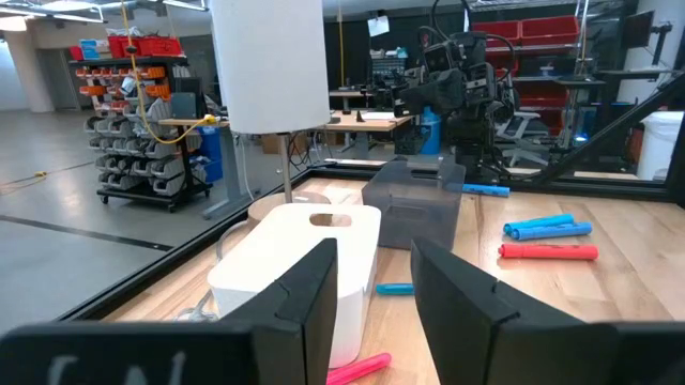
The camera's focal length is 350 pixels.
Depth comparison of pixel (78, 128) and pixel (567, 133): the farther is pixel (78, 128).
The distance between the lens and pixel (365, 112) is 2.49 metres.
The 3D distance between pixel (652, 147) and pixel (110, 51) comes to 4.67 metres.
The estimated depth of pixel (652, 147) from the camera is 3.11 metres.
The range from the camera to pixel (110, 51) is 2.64 metres.
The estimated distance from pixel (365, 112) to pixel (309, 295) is 2.51 metres.
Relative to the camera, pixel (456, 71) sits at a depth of 0.55 metres.
